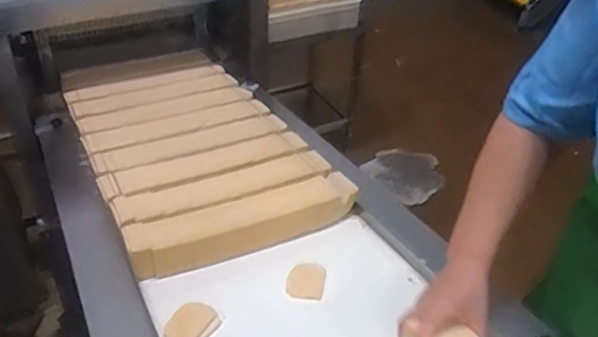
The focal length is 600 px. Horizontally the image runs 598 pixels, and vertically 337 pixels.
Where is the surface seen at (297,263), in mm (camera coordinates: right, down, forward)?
(-3, 149, 938)

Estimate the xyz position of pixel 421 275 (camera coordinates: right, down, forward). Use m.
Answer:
(0.186, 0.163, 0.905)

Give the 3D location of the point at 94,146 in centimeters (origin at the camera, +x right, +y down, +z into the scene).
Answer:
(-40.9, -4.4, 119.0)

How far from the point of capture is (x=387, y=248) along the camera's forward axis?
3.183ft

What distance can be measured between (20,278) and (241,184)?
3.707 feet

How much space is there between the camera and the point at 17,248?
1768mm

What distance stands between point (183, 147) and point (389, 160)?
1785 millimetres

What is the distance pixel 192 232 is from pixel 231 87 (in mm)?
565

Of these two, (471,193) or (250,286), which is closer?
(471,193)

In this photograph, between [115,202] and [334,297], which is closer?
[334,297]

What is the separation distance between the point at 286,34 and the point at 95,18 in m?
1.054

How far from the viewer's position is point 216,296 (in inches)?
34.95

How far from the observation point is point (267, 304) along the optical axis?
86.8 cm

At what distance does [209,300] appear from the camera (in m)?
0.880

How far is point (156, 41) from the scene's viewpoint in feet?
5.459

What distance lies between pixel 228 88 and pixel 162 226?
0.544 meters

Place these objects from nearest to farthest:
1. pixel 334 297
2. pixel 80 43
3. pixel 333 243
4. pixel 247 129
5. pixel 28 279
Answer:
1. pixel 334 297
2. pixel 333 243
3. pixel 247 129
4. pixel 80 43
5. pixel 28 279

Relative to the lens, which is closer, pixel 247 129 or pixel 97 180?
pixel 97 180

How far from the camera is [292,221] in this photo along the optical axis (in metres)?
0.980

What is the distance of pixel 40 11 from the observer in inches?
50.45

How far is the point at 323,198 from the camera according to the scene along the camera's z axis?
3.305 ft

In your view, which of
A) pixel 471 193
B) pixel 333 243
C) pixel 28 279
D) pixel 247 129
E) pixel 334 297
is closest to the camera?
pixel 471 193

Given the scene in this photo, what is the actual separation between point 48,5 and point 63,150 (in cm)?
31.0
